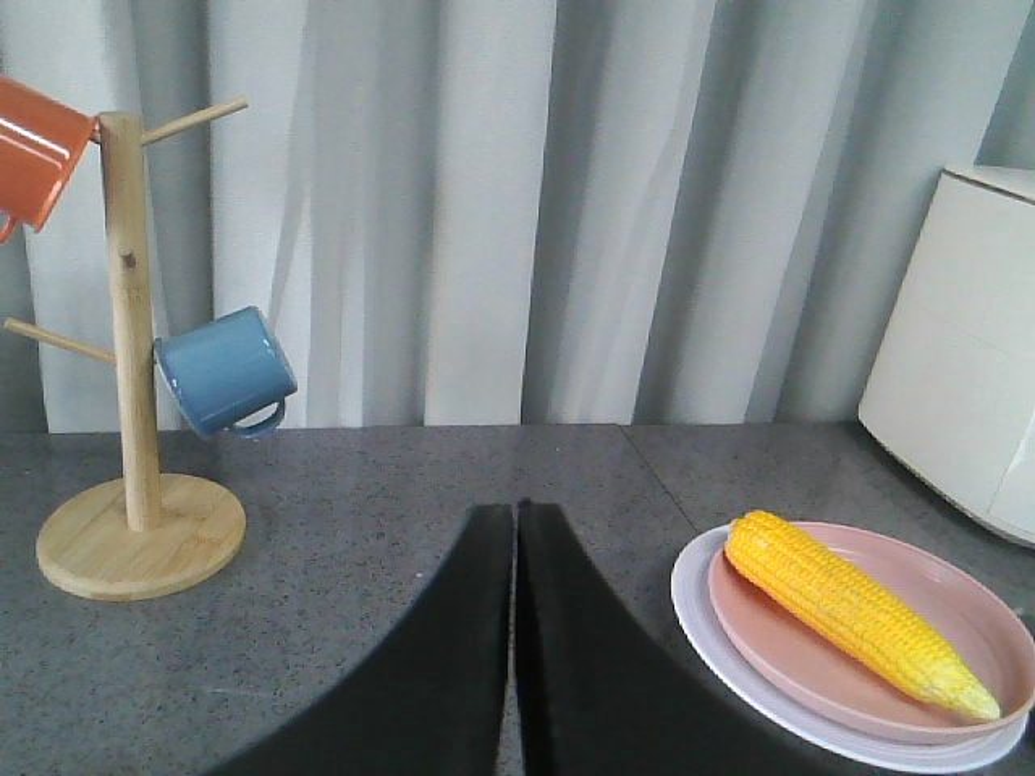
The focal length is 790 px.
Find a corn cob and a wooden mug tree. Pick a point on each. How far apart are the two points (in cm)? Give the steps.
Corn cob: at (806, 577), depth ≈ 51.9 cm
Wooden mug tree: at (146, 534), depth ≈ 54.8 cm
Gap across the image ≈ 44.1 cm
Depth gap = 54.8 - 51.9 = 2.9 cm
Total distance = sqrt(gap across the image^2 + depth gap^2) = sqrt(44.1^2 + 2.9^2) = 44.2 cm
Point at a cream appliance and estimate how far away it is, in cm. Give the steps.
Location: (946, 403)
Edge pixels: (946, 168), (946, 498)
Size in the image = 498 - 168 = 330 px
True size ≈ 31.0 cm
Depth = focal length * true size / size in the image = 790 * 31.0 / 330 = 74.2 cm
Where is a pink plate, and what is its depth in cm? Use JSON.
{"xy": [781, 647], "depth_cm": 51.2}
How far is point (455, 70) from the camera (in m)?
0.621
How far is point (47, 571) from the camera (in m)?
0.511
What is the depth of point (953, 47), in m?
0.711
